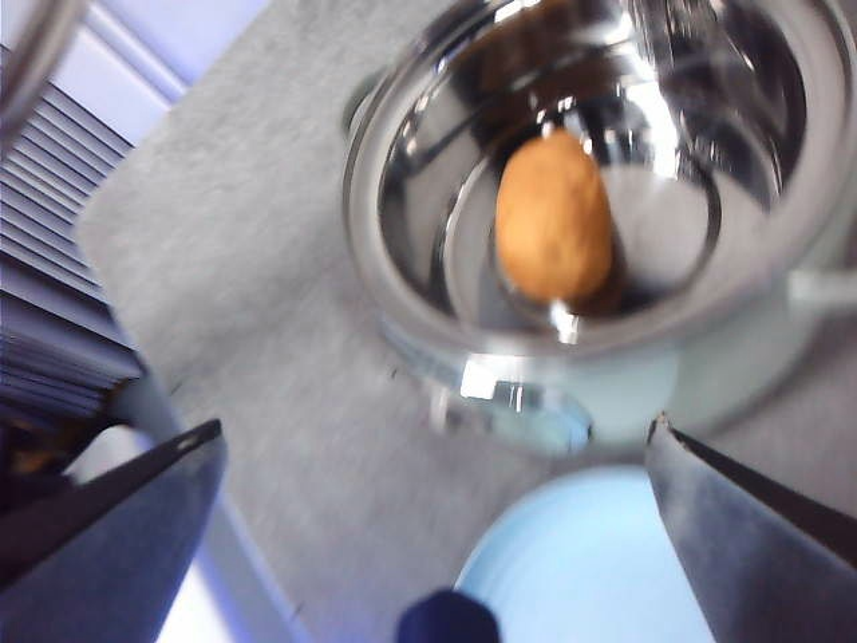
Query: what depth is the orange-brown potato at
Result: The orange-brown potato sits about 0.302 metres away.
Query: How much jaw opening does the orange-brown potato require?
Result: About 0.057 metres.
Query: Give me a length estimate for the orange-brown potato.
Result: 0.088 metres.
